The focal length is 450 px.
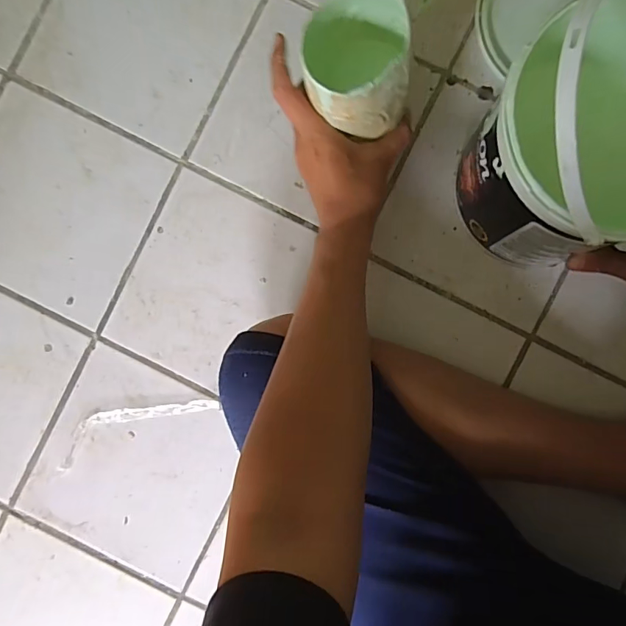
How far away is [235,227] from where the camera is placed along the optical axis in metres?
0.52

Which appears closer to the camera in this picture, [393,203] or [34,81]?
[393,203]

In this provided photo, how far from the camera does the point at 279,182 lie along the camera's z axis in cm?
51.7

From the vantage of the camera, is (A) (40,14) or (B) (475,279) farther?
(A) (40,14)

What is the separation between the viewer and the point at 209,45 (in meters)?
0.53

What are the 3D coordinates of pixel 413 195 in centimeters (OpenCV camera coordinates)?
(11.3, -12.9, 49.7)

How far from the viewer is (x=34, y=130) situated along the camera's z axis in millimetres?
553

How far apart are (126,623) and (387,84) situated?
60.8 cm

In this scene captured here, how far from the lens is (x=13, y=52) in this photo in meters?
0.56

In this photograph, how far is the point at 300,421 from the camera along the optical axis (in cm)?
30.1

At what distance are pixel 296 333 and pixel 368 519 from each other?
163 millimetres

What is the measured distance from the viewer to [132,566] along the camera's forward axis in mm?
517

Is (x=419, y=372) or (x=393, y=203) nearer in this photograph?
(x=419, y=372)

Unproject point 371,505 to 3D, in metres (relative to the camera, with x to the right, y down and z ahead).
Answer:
(0.049, 0.157, 0.360)

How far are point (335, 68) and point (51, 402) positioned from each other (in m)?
0.46

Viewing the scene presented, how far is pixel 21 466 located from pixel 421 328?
473 millimetres

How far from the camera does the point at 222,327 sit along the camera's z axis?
52.0cm

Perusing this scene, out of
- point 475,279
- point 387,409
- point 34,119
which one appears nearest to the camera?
point 387,409

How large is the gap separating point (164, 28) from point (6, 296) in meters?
0.35

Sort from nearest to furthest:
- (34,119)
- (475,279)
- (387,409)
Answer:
(387,409)
(475,279)
(34,119)

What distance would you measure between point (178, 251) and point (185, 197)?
0.198ft

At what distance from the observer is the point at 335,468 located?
0.951ft

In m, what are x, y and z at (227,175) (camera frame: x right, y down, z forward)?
(-0.091, -0.151, 0.522)
